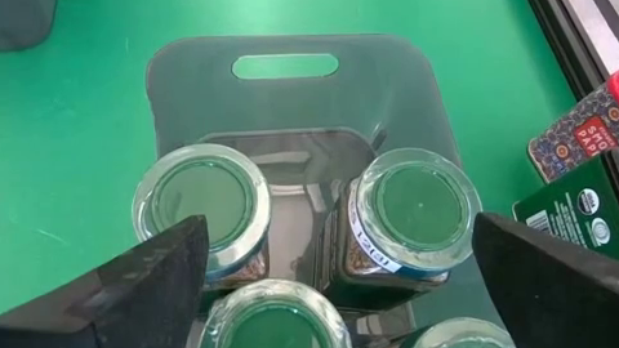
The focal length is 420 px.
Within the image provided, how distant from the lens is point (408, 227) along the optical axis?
14.2cm

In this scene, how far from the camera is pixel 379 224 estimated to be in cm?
14.1

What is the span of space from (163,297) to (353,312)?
0.17 metres

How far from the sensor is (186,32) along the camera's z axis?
0.30 meters

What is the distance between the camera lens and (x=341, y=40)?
215 millimetres

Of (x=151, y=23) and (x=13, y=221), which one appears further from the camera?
(x=151, y=23)

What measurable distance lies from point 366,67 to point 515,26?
0.663ft

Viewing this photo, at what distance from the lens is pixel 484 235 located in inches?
3.81

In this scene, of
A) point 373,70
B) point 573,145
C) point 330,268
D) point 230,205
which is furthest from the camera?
point 573,145

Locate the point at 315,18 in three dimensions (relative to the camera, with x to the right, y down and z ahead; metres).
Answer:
(0.004, -0.123, 0.327)

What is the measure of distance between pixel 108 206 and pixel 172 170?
12.9 centimetres

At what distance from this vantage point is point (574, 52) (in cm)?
32.9

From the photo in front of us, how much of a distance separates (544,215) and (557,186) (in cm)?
2.1

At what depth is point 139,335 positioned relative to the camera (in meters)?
0.07

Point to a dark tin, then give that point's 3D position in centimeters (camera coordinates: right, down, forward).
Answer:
(608,210), at (14.4, 1.8, 20.5)

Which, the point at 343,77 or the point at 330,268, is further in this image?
the point at 343,77

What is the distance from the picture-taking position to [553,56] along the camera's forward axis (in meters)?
0.34

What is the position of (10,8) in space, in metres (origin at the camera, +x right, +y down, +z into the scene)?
(-0.181, -0.100, 0.243)
